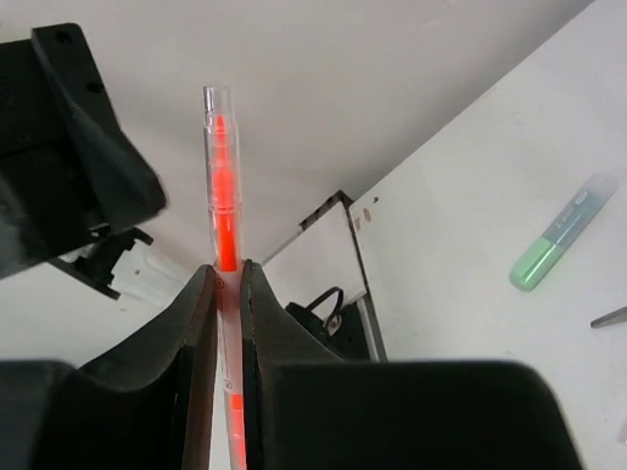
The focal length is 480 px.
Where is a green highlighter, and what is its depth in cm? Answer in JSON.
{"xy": [600, 186], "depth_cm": 40.1}
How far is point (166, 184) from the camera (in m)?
0.752
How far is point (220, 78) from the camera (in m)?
0.650
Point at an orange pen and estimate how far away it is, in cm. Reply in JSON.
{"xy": [220, 135], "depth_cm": 12.6}
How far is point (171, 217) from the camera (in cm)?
79.0
